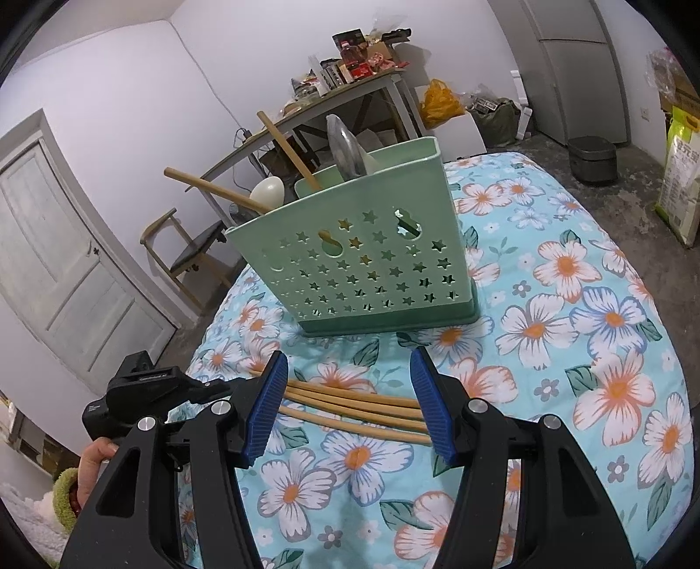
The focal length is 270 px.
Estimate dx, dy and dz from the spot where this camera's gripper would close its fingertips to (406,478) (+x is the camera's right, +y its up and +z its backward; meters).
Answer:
(0.038, -0.087, -0.013)

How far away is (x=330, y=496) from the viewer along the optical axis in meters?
0.150

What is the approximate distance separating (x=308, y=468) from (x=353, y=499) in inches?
1.74

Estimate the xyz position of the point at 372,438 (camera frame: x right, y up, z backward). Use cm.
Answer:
(1.8, -10.8, -17.3)

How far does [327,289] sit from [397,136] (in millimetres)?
1482

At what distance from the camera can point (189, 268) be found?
1535 millimetres

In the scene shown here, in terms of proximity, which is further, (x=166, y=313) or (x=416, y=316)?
(x=166, y=313)

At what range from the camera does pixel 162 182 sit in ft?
4.940

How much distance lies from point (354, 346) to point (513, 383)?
0.481ft

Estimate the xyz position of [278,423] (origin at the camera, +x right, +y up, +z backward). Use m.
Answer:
(-0.061, -0.120, -0.215)

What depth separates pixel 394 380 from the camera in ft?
0.654

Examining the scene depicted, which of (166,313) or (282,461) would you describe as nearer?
(282,461)

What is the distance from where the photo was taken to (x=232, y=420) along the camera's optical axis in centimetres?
7.2

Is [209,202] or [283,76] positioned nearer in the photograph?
[209,202]

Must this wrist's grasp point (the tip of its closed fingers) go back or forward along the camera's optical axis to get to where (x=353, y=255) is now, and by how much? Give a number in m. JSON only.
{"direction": "forward", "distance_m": 0.069}

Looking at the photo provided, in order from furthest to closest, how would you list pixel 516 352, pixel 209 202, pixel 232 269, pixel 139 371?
pixel 232 269, pixel 209 202, pixel 139 371, pixel 516 352

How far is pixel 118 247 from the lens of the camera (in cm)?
126.3

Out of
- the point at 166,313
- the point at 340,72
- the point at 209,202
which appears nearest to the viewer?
the point at 340,72

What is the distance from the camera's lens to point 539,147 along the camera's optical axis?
4.249ft

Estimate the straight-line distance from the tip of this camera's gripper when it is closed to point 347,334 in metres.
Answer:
0.138

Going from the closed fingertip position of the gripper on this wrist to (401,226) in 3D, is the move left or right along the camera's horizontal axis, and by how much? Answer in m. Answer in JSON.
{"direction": "right", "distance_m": 0.035}

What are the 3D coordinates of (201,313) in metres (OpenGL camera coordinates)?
(-1.036, -0.171, -1.708)

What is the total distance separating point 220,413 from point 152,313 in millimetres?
2076

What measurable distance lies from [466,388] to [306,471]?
0.441 feet

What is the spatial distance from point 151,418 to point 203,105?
9.175ft

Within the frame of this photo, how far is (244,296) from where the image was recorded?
405mm

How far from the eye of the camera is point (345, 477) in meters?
0.158
